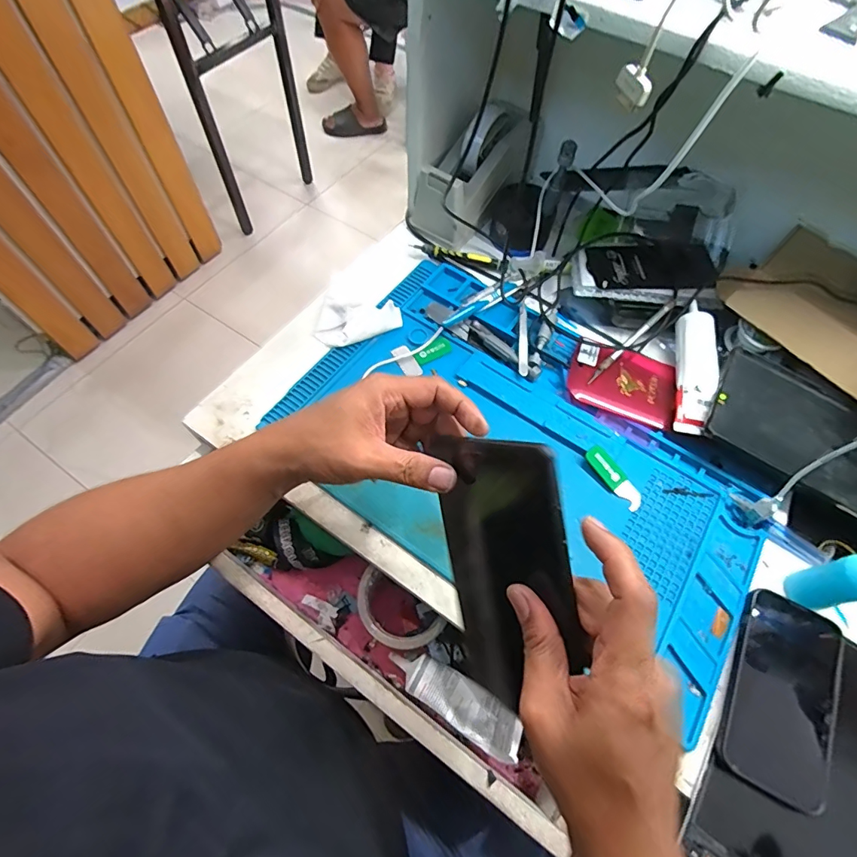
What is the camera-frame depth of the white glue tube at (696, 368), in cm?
49.1
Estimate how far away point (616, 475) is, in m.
0.452
